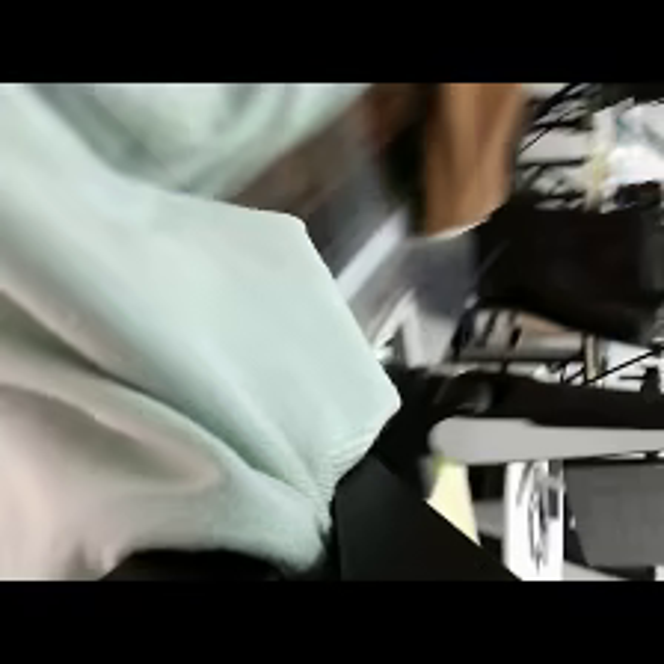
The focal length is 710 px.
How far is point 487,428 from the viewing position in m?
0.69

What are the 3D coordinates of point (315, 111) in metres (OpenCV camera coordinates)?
(0.006, -0.222, 0.678)

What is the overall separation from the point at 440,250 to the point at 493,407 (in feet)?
1.31

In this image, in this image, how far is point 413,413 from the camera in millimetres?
718

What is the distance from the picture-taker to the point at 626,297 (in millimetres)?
1739

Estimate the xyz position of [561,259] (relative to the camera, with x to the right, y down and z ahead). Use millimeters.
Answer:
(637, -212, 1797)

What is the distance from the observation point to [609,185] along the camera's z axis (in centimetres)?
251.4

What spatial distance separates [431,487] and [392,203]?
1.118 feet

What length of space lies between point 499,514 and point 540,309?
0.56 metres

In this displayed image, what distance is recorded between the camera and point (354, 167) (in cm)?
77.3

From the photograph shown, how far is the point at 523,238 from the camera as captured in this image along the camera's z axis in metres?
1.82

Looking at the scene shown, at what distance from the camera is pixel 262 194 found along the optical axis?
619 millimetres

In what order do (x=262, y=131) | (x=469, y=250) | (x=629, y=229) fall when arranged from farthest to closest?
(x=629, y=229) → (x=469, y=250) → (x=262, y=131)

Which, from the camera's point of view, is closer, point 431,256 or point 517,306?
point 431,256

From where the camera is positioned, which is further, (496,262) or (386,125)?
(496,262)

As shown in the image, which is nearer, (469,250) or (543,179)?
(469,250)

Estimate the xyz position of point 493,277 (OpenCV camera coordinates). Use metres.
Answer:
(0.497, -0.179, 1.924)

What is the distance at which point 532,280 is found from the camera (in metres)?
1.86

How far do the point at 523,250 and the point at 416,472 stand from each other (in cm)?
125.2

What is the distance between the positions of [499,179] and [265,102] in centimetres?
45.7

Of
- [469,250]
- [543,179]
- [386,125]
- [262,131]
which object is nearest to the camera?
[262,131]

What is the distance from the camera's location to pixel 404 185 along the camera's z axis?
88.9 centimetres

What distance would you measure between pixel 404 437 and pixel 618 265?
1.22 m
